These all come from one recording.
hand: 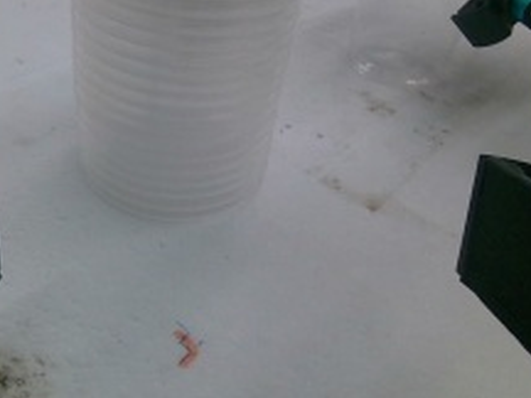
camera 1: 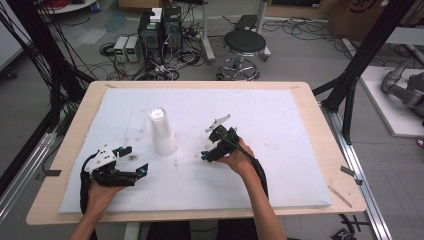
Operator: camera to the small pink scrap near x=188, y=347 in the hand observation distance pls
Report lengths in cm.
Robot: ~14.3 cm
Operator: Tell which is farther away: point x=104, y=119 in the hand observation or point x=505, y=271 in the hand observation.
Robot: Point x=104, y=119 in the hand observation
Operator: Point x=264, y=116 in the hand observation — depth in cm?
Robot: ~17.6 cm
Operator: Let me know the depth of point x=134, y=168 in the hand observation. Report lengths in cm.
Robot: ~16.7 cm
